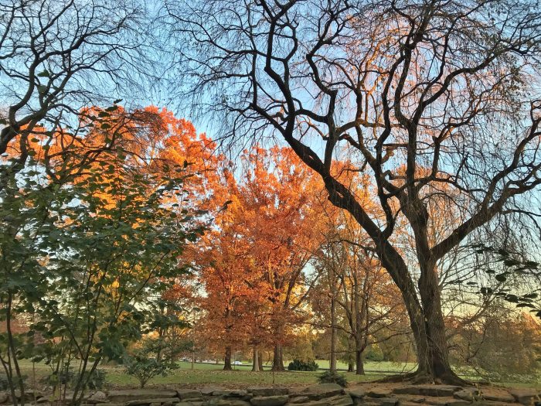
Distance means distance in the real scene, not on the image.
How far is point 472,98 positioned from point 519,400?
4.30 m

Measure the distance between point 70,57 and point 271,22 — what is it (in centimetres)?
422

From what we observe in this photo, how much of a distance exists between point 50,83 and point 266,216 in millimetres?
9550

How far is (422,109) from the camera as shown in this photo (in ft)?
17.4

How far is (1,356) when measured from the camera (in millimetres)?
2736

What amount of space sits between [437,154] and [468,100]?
739 millimetres

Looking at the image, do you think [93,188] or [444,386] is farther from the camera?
[444,386]

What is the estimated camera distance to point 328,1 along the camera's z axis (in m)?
5.92

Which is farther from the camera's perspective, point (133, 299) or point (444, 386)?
point (444, 386)

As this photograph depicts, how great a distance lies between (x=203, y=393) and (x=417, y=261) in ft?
14.1

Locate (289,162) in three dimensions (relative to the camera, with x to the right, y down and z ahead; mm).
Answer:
(727, -1543, 15641)

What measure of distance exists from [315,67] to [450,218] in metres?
3.68

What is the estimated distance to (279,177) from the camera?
1573cm

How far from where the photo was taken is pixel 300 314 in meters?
14.4

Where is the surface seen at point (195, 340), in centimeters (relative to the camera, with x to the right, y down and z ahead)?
(-242, 441, 1307)

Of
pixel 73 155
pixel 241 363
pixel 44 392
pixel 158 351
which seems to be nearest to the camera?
pixel 73 155

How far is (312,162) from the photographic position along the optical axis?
802cm

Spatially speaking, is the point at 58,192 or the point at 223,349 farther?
the point at 223,349

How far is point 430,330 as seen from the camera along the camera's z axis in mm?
6621

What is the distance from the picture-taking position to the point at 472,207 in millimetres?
4270

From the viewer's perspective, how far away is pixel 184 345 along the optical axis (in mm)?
7617

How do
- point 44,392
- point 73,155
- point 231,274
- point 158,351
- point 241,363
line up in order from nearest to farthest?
point 73,155 < point 44,392 < point 158,351 < point 231,274 < point 241,363

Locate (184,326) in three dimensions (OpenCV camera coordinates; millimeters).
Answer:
(-646, 926, 3051)
